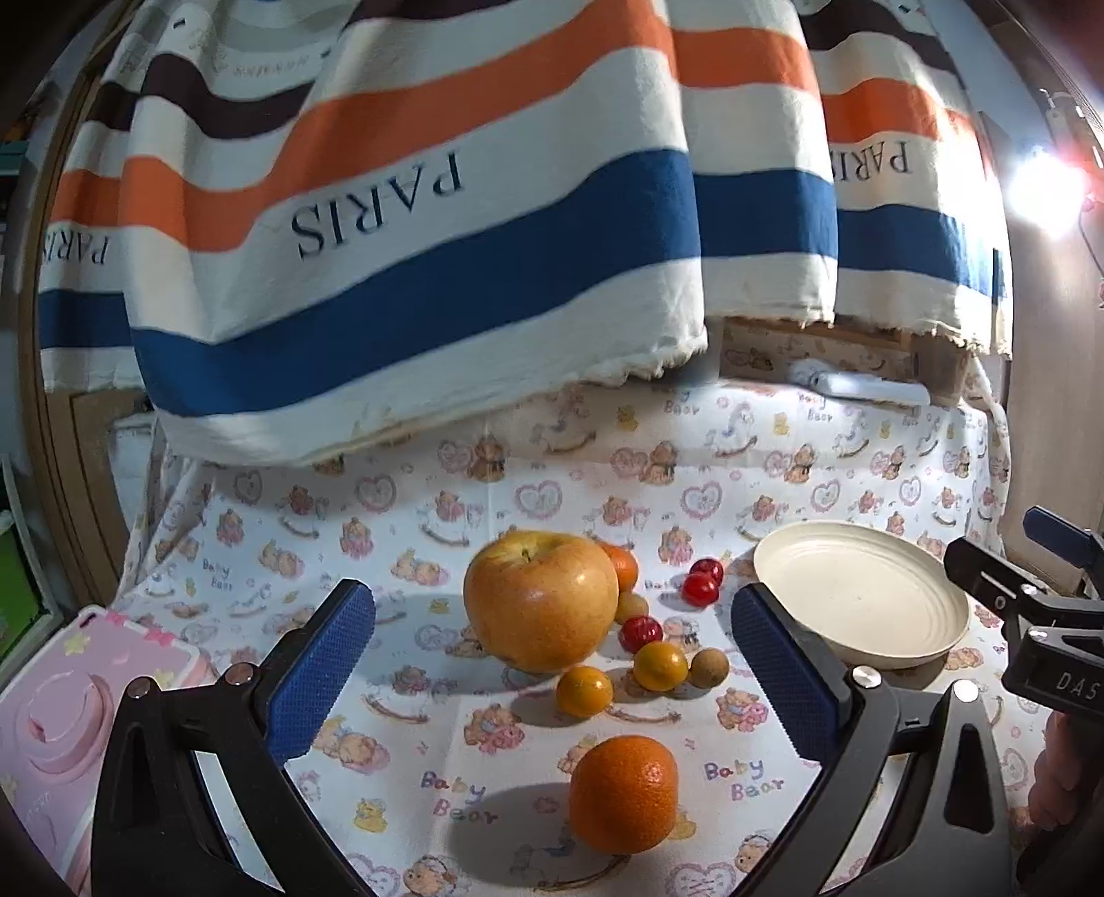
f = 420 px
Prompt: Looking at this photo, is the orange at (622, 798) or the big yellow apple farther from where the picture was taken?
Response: big yellow apple

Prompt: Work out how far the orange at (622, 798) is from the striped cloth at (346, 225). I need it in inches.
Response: 12.9

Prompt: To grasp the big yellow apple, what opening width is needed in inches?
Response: 3.1

